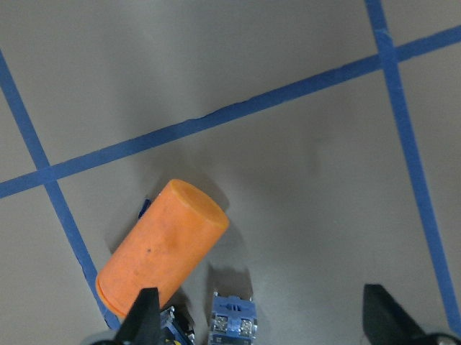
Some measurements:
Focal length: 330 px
width of the orange cylinder in scene (cm) = 4.1
viewer distance to the orange cylinder (cm) = 17.8
the orange cylinder max extent (cm) = 8.5
